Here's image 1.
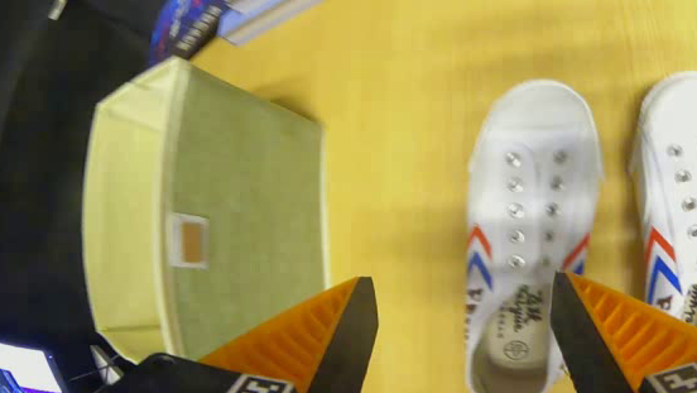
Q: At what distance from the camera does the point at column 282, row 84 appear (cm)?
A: about 46.0 centimeters
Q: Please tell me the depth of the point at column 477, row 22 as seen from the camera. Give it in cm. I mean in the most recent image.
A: about 31.4 centimeters
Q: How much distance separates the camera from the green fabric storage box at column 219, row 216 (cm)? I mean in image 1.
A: about 30.0 centimeters
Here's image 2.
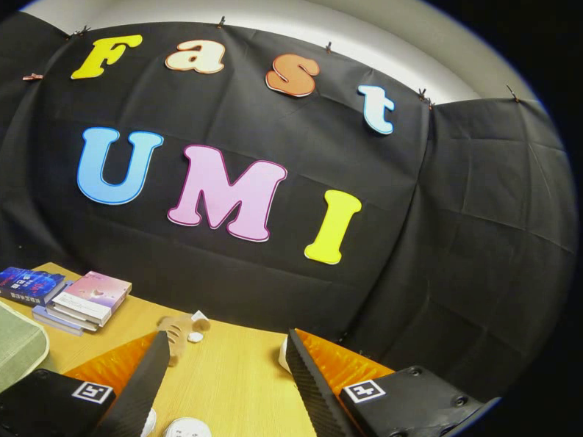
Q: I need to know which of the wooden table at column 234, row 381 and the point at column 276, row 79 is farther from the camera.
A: the point at column 276, row 79
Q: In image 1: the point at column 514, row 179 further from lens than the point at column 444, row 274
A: no
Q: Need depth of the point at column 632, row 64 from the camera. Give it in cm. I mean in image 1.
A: about 22.4 centimeters
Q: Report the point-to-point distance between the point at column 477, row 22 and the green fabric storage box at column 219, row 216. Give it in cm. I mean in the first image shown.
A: about 28.0 centimeters
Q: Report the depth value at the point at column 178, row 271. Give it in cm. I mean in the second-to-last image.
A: about 26.5 centimeters
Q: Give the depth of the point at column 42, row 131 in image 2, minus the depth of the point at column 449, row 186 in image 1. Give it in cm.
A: 23.6 centimeters
